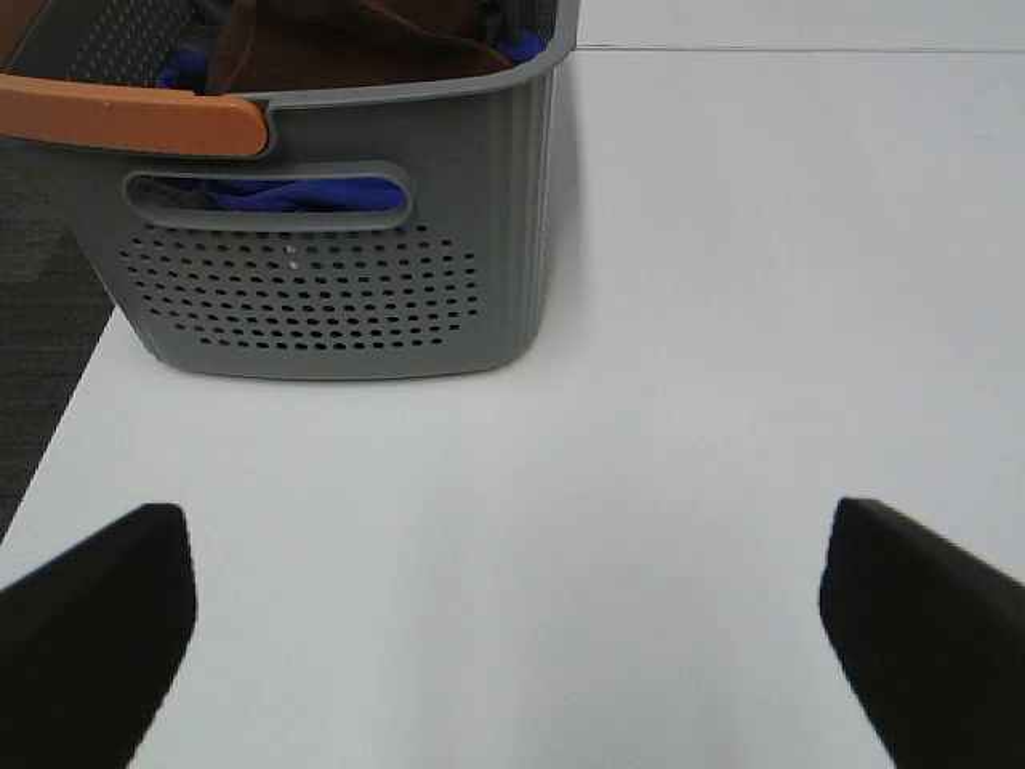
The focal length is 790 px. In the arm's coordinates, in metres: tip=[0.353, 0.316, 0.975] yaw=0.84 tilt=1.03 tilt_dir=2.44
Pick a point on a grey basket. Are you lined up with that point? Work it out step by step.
Grey basket: pixel (354, 303)
Spot straight below the gripper: below the picture
Error right in the picture ~ -0.081 m
Error up in the picture ~ 0.212 m
Picture right, in the arm's axes = (cos(yaw), sin(yaw)) = (cos(0.84), sin(0.84)) = (0.667, 0.745)
Picture up, in the arm's axes = (-sin(yaw), cos(yaw)) = (-0.745, 0.667)
Move = error right * picture right + error up * picture up = -0.081 * (0.667, 0.745) + 0.212 * (-0.745, 0.667) = (-0.212, 0.081) m
Goal = tip + move = (0.353, 0.316) + (-0.212, 0.081) = (0.141, 0.397) m
Distance to move = sqrt((-0.212)**2 + 0.081**2) = 0.227 m
Lined up (within 0.02 m)? 0.227 >= 0.02, so no
